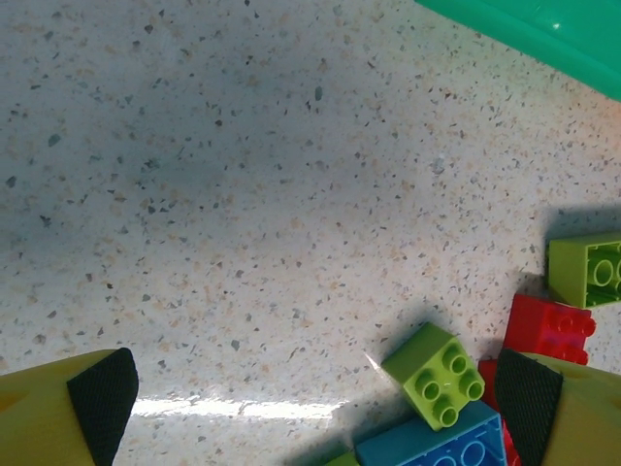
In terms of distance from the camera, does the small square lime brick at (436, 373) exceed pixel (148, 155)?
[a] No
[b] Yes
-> [b]
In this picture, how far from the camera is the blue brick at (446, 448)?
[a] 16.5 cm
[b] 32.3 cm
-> [a]
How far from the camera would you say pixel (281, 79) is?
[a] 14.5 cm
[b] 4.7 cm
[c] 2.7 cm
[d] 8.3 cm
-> [a]
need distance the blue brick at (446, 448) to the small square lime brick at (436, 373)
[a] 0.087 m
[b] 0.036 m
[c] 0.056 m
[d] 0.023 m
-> [b]
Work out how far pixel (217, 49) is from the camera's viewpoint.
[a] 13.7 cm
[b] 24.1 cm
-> [a]
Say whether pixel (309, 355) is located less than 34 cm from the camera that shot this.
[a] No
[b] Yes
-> [b]
